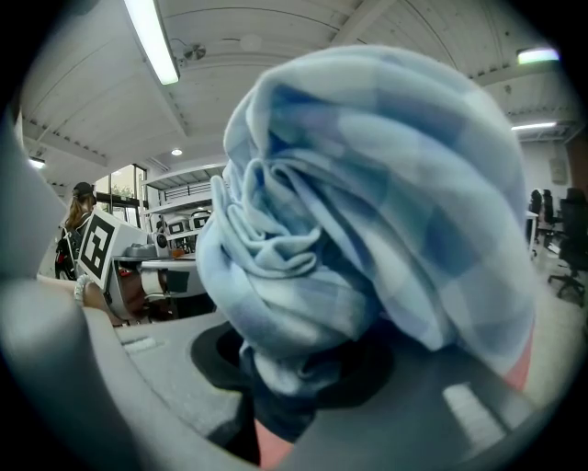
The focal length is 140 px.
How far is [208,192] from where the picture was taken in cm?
229.6

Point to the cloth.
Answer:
[367,212]

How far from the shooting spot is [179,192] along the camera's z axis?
2.119 metres

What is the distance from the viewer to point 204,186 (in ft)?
7.370

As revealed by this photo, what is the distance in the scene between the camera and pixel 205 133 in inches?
79.55

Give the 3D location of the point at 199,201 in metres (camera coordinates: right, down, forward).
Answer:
(-1.448, -0.516, 1.872)

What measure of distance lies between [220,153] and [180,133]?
855 millimetres

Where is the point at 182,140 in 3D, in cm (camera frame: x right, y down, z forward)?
(-209.6, -179.0, 188.0)

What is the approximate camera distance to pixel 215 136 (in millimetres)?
2146

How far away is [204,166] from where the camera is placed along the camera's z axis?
5.606ft

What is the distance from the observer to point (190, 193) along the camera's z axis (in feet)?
7.201

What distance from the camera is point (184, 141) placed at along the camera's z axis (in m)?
1.916
